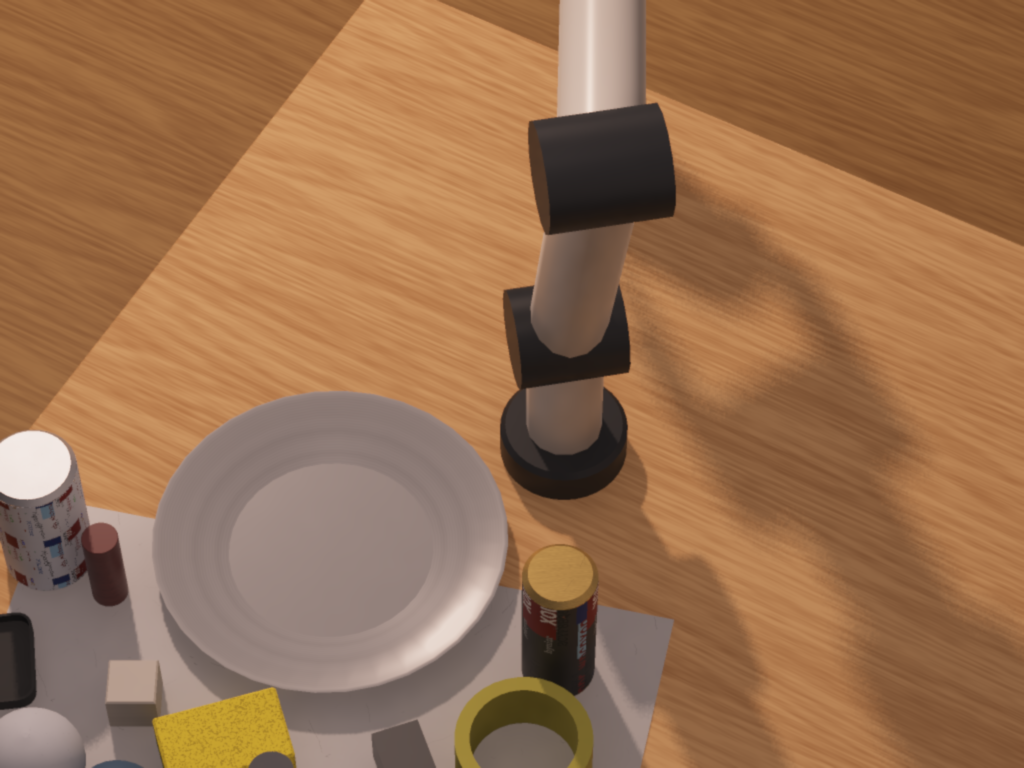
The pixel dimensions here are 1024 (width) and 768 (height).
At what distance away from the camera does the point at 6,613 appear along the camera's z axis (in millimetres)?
2247

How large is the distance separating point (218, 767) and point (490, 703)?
19.5cm

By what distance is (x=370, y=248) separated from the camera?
8.054 feet

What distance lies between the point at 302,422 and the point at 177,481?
0.352 ft

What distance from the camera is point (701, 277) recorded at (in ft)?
8.000

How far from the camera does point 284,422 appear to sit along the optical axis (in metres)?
2.339

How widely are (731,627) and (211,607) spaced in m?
0.380

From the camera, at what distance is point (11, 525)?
2.199 meters

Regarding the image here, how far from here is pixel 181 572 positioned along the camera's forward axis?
2262mm

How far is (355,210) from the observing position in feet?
8.127

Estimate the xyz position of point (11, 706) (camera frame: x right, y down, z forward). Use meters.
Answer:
(-0.359, 0.231, 2.212)

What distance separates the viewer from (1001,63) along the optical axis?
343.0cm

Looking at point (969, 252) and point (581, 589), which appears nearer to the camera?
point (581, 589)

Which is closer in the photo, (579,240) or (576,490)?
(579,240)

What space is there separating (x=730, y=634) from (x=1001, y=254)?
41.8 centimetres

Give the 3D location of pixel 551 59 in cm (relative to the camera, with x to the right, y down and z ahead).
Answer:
(3.3, -27.0, 256.9)

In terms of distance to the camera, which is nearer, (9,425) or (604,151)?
(604,151)

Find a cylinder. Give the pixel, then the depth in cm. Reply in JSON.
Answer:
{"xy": [104, 564], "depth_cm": 221.5}
